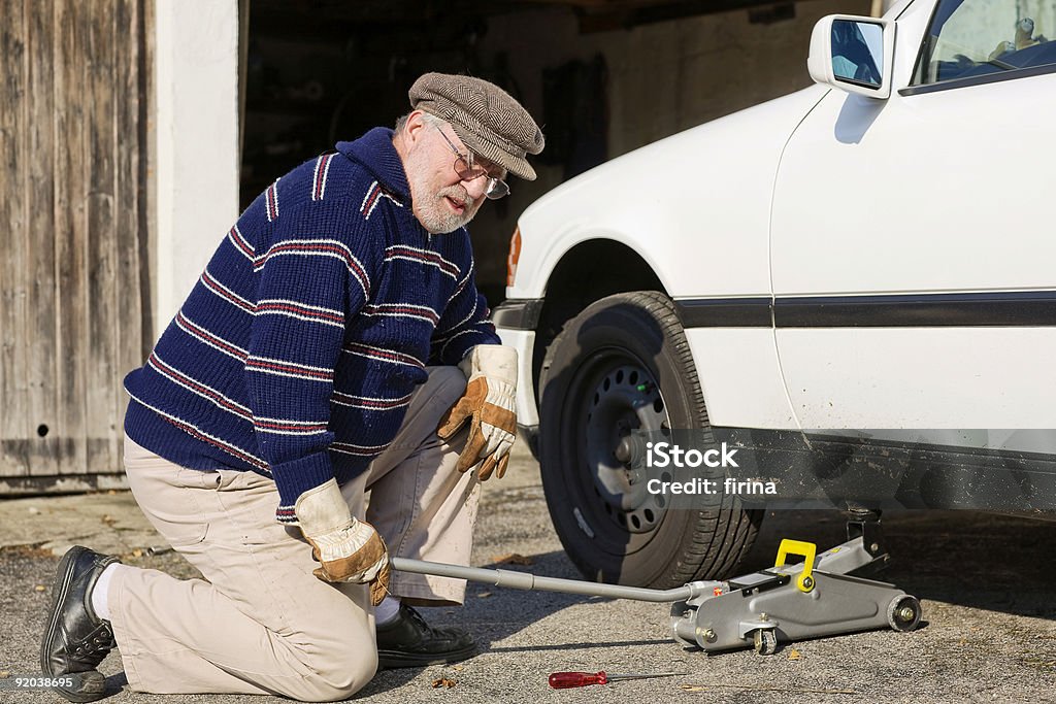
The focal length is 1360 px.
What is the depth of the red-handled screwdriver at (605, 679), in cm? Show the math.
Edge pixels: (549, 675), (684, 675)
Physical size across the view ≈ 30.9 cm
Apparent size = 684 - 549 = 135 px
Distance = focal length × physical size / apparent size = 1360 × 30.9 / 135 = 311.3 cm
